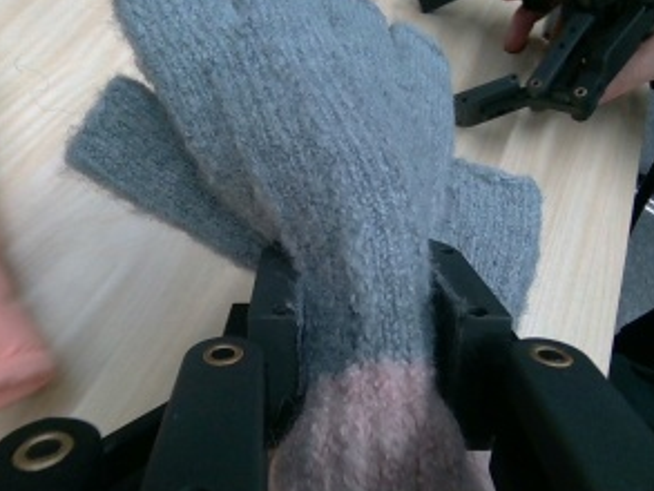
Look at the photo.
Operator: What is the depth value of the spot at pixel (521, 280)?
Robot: About 0.141 metres
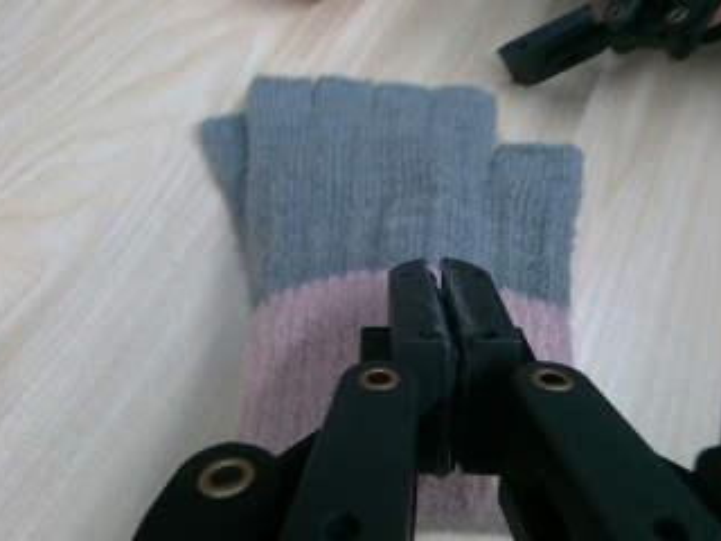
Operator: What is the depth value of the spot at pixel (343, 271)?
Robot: About 0.161 metres
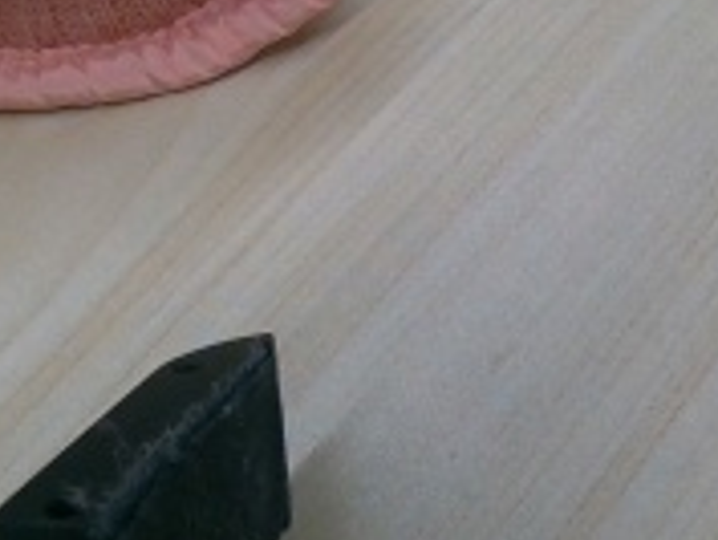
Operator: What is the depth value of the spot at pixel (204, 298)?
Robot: About 0.123 metres
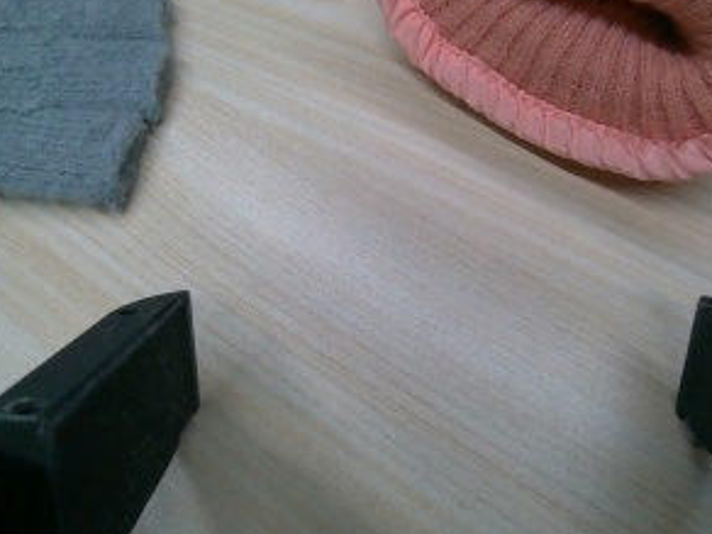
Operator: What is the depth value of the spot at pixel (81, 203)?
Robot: About 0.125 metres
